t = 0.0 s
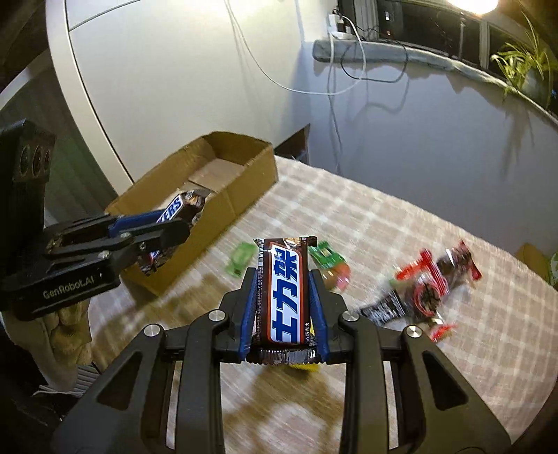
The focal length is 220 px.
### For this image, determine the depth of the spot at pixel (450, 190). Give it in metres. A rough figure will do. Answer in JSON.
{"result_m": 0.54}

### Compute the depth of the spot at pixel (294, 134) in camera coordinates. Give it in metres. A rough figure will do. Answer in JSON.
{"result_m": 0.78}

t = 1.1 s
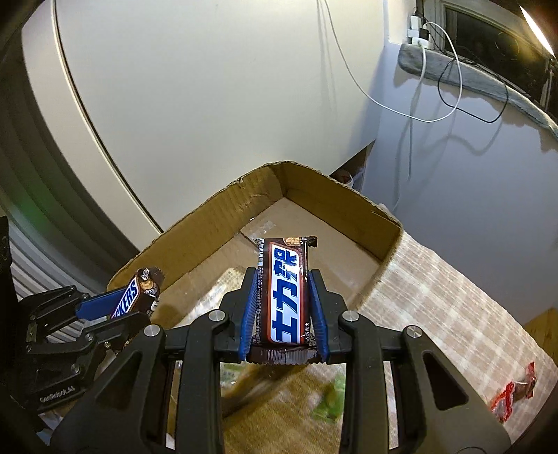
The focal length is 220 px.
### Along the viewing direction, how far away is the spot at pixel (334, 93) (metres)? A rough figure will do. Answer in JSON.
{"result_m": 0.36}

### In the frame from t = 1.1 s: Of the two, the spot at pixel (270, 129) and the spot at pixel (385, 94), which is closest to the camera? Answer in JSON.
{"result": "spot at pixel (270, 129)"}

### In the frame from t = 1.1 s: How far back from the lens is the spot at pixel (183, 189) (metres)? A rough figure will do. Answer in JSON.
{"result_m": 0.26}

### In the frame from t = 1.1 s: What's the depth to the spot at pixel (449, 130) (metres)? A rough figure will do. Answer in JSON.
{"result_m": 0.39}

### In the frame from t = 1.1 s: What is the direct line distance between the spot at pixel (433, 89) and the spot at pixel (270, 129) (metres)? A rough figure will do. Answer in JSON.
{"result_m": 0.44}

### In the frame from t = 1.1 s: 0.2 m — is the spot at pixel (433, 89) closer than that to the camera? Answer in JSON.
{"result": false}

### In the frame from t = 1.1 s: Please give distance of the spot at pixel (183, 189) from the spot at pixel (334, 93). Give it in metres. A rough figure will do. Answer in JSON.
{"result_m": 0.33}

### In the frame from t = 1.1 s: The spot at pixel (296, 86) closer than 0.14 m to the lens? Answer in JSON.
{"result": false}

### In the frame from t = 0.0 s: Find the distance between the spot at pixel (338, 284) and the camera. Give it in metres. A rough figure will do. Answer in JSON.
{"result_m": 0.21}

